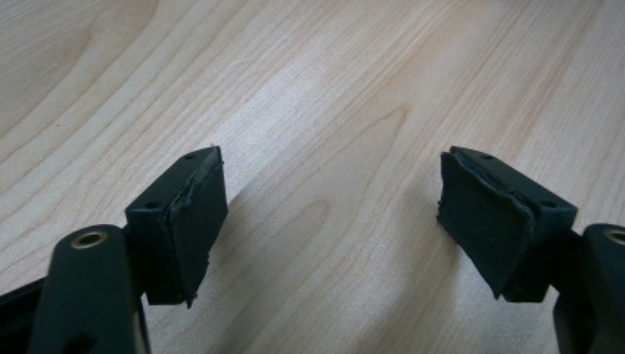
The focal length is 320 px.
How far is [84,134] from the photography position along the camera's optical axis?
11.5cm

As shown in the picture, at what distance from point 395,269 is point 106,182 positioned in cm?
9.8

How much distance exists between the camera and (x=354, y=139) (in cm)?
11.5

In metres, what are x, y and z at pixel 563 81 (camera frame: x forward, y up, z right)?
(0.127, 0.038, 0.101)

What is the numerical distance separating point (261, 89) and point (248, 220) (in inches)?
2.08

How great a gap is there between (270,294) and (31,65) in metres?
0.134

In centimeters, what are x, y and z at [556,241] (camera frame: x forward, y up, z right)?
(6.3, -1.3, 4.8)

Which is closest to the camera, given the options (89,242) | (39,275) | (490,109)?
(89,242)

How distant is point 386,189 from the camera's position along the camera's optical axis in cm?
10.6

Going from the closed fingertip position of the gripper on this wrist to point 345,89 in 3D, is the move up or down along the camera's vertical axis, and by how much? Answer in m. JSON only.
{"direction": "up", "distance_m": 0.036}

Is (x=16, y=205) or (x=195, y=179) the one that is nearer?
(x=195, y=179)

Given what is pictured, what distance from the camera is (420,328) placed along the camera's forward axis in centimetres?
8.9

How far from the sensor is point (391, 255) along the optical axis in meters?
0.097

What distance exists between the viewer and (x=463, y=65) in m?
0.130

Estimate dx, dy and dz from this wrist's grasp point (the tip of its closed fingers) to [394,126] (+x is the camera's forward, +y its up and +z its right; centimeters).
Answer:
(0.6, 2.1, 2.0)

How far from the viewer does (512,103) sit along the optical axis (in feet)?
0.400

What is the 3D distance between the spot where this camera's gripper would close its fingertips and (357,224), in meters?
0.017

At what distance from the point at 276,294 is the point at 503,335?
6.4cm

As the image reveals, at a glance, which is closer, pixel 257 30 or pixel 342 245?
pixel 342 245

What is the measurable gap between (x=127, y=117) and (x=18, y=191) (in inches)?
1.63

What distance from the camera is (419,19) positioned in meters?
0.141

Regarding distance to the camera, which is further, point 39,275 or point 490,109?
point 490,109

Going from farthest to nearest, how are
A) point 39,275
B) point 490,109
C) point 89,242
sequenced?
point 490,109, point 39,275, point 89,242

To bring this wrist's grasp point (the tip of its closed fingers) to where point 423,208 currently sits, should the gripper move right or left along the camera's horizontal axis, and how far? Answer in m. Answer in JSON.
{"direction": "right", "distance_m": 0.026}

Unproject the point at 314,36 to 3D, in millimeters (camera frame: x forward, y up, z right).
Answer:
(137, 60, 1)

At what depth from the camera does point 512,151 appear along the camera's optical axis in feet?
0.372

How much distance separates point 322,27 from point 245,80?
0.043 meters
